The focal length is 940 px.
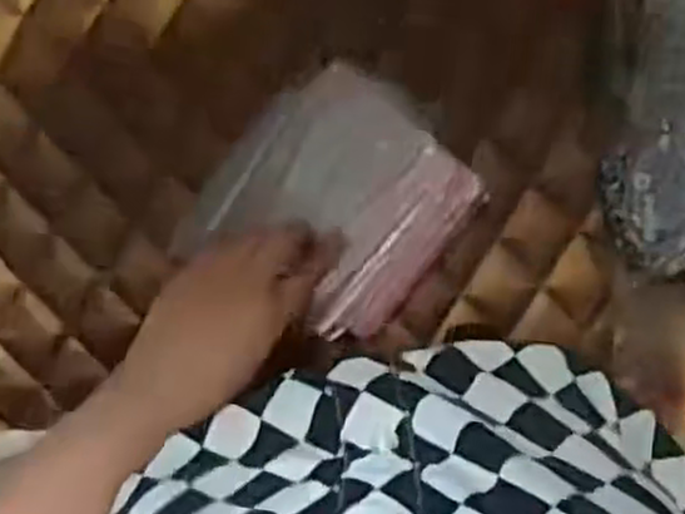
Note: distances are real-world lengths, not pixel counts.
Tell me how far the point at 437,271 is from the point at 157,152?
0.19 m

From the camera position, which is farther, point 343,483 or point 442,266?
point 442,266

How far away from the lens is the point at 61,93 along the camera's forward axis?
591 millimetres

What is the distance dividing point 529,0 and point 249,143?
192mm

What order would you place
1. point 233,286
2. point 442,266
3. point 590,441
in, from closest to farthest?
point 590,441 → point 233,286 → point 442,266

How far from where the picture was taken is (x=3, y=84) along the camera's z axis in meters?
0.59

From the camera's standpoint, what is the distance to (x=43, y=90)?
591 mm

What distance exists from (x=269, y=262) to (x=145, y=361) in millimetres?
88

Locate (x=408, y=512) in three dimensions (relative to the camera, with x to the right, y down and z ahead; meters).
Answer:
(0.023, 0.089, 0.327)

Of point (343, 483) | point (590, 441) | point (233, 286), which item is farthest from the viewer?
point (233, 286)

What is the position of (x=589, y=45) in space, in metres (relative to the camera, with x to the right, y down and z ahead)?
(0.151, -0.129, 0.573)

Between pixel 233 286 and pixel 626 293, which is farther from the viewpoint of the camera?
pixel 626 293

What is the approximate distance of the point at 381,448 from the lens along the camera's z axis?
377mm

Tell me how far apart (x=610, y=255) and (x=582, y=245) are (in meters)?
0.02

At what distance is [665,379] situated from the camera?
61.7cm

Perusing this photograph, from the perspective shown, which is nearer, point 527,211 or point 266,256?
point 266,256

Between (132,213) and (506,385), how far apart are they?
0.28 meters

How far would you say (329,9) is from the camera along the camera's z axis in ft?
1.90

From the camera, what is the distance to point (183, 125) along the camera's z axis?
58.9cm

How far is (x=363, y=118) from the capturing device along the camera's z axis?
0.59m

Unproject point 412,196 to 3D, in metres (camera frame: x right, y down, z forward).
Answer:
(0.043, -0.037, 0.577)

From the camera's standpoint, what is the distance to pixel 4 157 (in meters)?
0.60

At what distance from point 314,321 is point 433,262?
0.279ft
